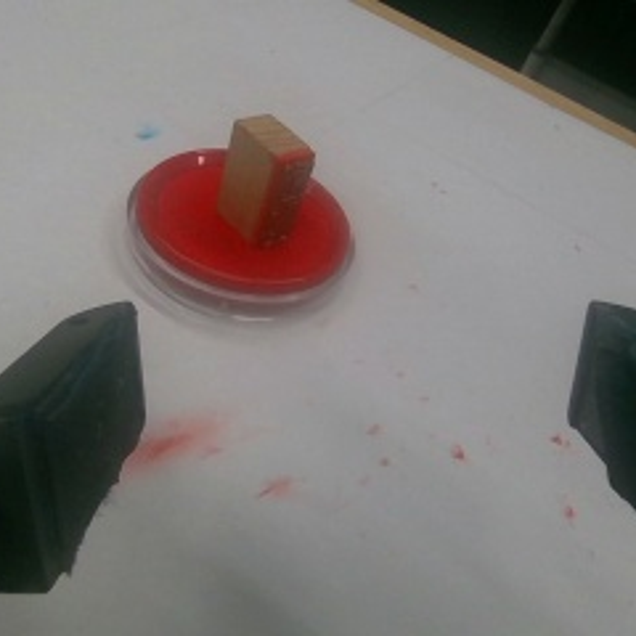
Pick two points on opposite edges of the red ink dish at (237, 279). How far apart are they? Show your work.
True span ≈ 7.3 cm
Edge pixels: (131, 203), (340, 272)
Span in the image = √((340 − 131)² + (272 − 203)²) = 220 px
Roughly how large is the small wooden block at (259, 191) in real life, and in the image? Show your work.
True span ≈ 3.8 cm
Edge pixels: (246, 236), (280, 122)
Span in the image = √((280 − 246)² + (236 − 122)²) = 119 px
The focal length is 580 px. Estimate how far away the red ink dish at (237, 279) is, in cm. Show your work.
Depth = focal length × true span ÷ span in the image = 580 × 7.3 ÷ 220 = 19.2 cm
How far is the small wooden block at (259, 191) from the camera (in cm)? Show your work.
Depth = focal length × true span ÷ span in the image = 580 × 3.8 ÷ 119 = 18.5 cm
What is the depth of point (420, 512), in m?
0.159
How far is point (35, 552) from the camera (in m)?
0.065
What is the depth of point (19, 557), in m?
0.065
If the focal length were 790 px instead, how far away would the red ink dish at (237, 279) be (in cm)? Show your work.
Depth = focal length × true span ÷ span in the image = 790 × 7.3 ÷ 220 = 26.2 cm
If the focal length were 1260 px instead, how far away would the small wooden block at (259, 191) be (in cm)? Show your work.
Depth = focal length × true span ÷ span in the image = 1260 × 3.8 ÷ 119 = 40.2 cm
